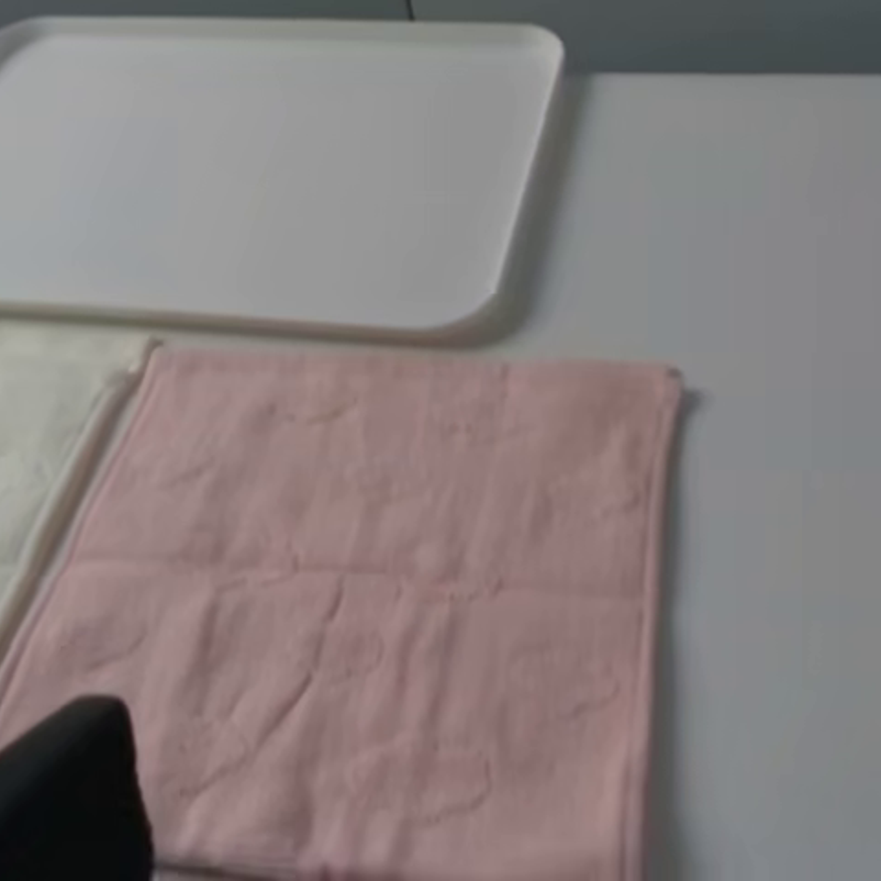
tool tip to the pink towel at <386, 595> along axis (m):
0.263
the pink towel at <386, 595> lateral offset from jaws (m; count left as positive):
0.050
